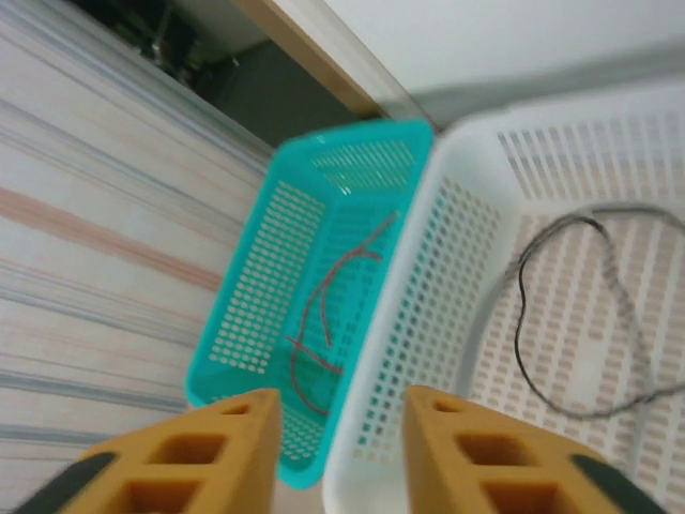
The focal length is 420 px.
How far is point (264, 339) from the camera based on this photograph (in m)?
0.565

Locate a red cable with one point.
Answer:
(323,315)

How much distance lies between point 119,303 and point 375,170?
0.458 metres

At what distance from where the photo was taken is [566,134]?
32.2 centimetres

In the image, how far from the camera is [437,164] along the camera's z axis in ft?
1.220

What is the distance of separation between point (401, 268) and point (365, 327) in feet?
0.190

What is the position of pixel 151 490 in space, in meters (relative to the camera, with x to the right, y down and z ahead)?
(-0.027, 0.034, 0.061)

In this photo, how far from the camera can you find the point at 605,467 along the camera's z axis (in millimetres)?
61

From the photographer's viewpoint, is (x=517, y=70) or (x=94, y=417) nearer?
(x=517, y=70)

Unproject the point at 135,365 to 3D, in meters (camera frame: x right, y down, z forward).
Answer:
(-0.338, 0.184, 0.692)

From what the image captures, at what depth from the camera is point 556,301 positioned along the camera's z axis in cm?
35.4

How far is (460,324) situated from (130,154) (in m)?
0.549

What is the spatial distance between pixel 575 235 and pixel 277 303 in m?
0.367

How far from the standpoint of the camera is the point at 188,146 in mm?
699

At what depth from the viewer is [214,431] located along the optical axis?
0.238ft

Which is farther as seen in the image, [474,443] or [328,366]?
[328,366]

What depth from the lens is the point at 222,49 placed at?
3556 mm

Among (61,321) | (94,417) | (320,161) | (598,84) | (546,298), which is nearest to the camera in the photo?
(546,298)
